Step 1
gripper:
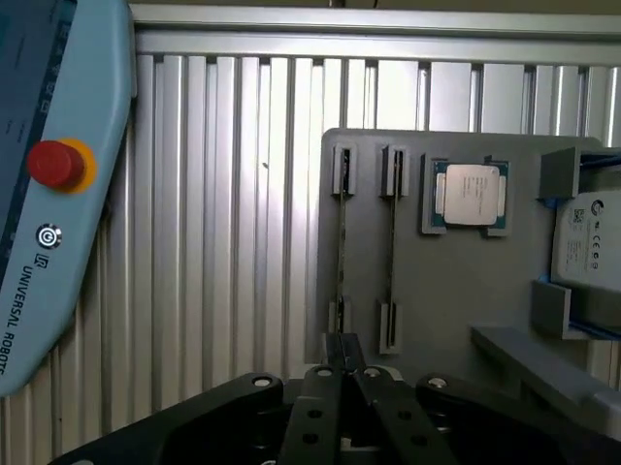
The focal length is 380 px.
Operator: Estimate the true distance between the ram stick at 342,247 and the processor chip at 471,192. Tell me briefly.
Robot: Around 99 mm, point to point.
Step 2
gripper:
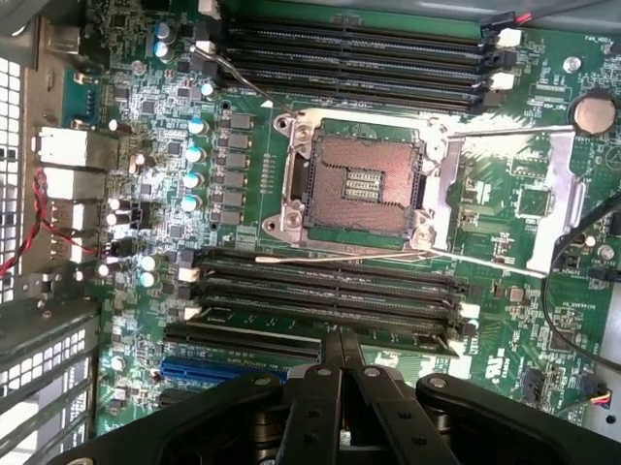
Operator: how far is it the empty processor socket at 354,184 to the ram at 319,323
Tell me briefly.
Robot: Approximately 79 mm.
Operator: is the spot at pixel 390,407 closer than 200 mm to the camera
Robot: yes
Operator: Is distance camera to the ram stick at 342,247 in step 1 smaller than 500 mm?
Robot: yes
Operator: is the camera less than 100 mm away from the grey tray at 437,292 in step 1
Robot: no
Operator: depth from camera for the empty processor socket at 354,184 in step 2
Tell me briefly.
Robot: About 207 mm from the camera.
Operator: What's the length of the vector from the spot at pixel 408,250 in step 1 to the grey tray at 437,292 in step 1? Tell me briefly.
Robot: Somewhere around 38 mm.
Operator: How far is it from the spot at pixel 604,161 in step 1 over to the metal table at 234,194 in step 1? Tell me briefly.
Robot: 248 mm
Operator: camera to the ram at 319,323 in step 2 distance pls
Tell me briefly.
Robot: That's 212 mm.
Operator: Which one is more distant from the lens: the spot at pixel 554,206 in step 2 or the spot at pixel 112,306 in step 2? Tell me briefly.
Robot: The spot at pixel 112,306 in step 2 is further away.
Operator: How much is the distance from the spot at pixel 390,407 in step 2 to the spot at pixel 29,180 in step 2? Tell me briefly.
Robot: The distance is about 194 mm.
